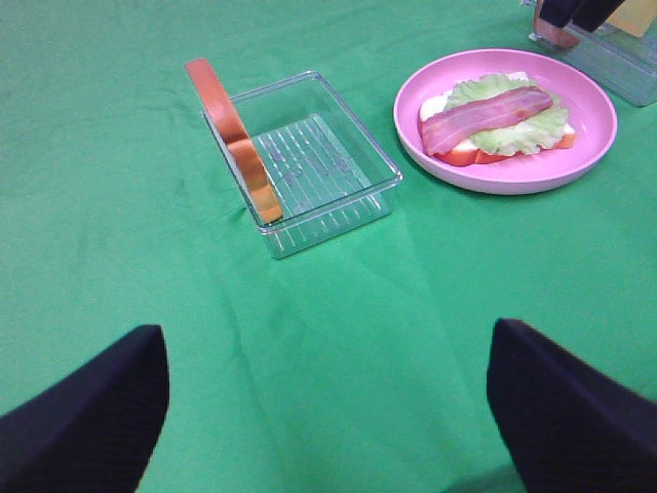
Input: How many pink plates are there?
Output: There is one pink plate.
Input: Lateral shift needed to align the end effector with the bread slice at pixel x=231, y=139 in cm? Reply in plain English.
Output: Laterally, the bread slice at pixel x=231, y=139 lies away from the gripper tips by 7.0 cm to the left.
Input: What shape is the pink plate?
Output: The pink plate is round.
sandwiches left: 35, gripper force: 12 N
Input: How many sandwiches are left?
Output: There are 35 sandwiches left.
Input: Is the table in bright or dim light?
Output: The table is in bright light.
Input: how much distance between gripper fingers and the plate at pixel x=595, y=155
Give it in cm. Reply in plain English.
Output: Measured from the fingertips, the plate at pixel x=595, y=155 is 43.2 cm away.
